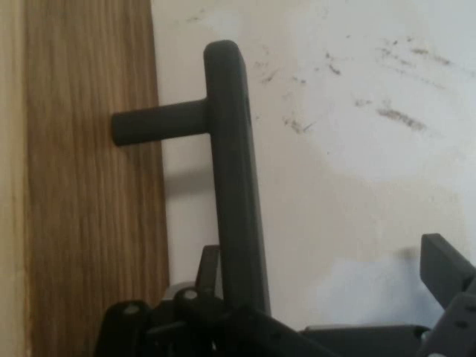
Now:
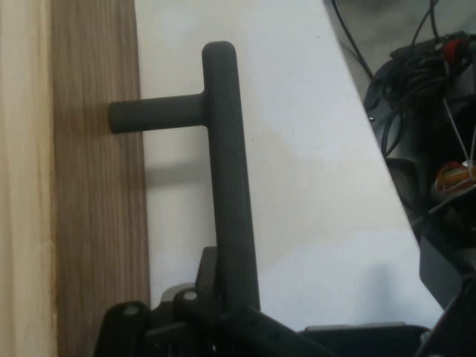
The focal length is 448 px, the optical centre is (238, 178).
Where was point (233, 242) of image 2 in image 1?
moved
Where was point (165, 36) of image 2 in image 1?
out of view
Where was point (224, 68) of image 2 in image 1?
moved
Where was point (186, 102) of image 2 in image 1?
moved
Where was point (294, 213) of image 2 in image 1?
out of view
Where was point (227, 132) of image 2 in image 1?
moved
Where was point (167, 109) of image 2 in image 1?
moved
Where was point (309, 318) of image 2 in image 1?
out of view
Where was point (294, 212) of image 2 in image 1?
out of view
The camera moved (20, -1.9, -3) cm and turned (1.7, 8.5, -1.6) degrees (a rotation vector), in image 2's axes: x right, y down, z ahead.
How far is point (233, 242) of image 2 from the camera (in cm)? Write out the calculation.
Same point in image 1: it moved, so can't triangulate
Depth by eye ≈ 16.6 cm
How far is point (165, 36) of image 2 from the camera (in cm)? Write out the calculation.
Same point in image 1: out of view, so can't triangulate
Depth by eye ≈ 26.9 cm
